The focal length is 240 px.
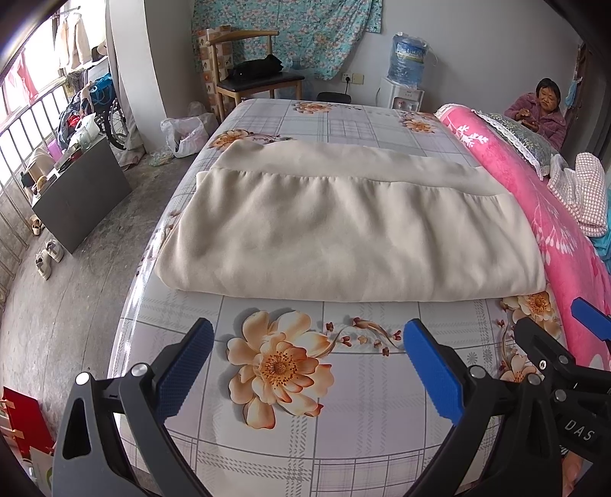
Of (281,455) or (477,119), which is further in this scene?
(477,119)

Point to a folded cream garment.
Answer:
(343,233)

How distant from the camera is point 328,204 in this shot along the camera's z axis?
25.5cm

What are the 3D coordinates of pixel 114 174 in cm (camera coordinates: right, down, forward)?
(-104.7, -45.2, 90.9)

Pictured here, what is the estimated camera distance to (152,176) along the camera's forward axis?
1.134 meters

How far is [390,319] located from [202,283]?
0.183m

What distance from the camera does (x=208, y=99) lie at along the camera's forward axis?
4.433 ft

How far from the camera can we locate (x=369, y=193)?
256 millimetres

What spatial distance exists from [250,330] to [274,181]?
170 mm

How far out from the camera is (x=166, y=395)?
0.060 m

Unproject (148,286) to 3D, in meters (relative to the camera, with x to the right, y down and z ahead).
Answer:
(-0.180, 0.033, 0.224)

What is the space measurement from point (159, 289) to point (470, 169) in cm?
49.3

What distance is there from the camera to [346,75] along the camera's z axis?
1.365 metres

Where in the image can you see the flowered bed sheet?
(343, 420)

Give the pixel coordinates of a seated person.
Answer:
(539, 114)

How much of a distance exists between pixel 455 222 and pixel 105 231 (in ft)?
4.596

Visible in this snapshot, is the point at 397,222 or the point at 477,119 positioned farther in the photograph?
the point at 477,119

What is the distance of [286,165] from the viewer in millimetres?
286

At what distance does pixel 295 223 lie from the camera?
0.244 m

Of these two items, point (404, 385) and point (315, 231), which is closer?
point (404, 385)
